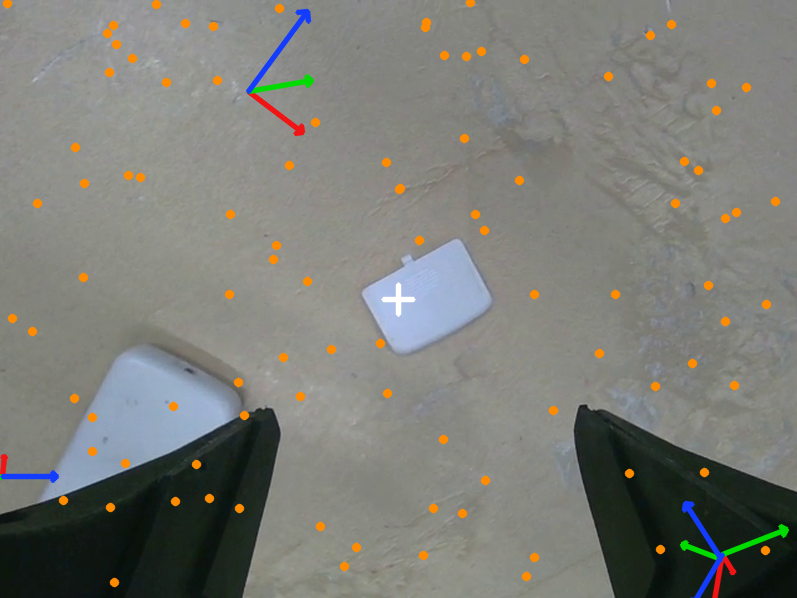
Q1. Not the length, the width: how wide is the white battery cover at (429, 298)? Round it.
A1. Looks like 5 cm.

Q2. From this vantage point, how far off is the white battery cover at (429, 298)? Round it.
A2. Estimated at 24 cm.

